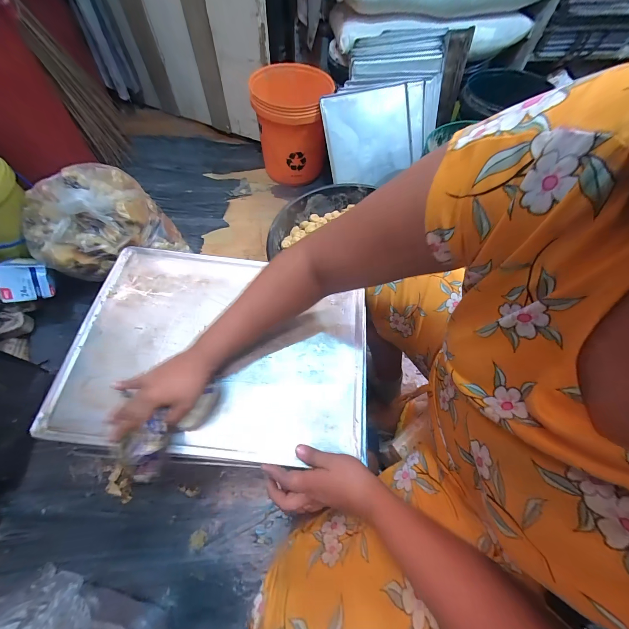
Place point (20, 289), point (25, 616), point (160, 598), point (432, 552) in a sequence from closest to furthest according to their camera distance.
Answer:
1. point (432, 552)
2. point (25, 616)
3. point (160, 598)
4. point (20, 289)

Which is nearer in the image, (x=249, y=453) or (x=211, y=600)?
(x=249, y=453)

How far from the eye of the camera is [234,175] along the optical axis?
3.996 feet

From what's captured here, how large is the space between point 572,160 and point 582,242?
47 millimetres

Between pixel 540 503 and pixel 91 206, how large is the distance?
97.3 centimetres

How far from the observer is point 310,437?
0.385 meters

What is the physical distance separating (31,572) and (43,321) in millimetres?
618

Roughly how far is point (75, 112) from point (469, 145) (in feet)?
4.664

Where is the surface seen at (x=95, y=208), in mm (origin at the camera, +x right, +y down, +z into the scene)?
(-570, -276, 692)

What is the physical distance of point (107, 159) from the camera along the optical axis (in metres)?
1.111

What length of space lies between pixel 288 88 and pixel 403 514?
1.379 m

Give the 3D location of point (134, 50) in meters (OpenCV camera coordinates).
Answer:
(-0.836, -1.226, 1.236)

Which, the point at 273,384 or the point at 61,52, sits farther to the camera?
the point at 61,52

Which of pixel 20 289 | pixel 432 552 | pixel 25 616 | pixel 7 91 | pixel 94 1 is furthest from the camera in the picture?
pixel 94 1

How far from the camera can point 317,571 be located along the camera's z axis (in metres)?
0.310

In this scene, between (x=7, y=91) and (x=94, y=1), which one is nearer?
(x=7, y=91)

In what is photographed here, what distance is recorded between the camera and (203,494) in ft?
2.071

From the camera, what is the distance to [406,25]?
0.887m

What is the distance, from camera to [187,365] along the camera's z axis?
355mm

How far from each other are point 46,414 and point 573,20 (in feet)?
5.598

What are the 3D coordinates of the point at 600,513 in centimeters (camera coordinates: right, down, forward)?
(16.8, 11.7, 15.7)

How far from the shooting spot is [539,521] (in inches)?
7.46

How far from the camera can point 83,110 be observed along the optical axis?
39.96 inches
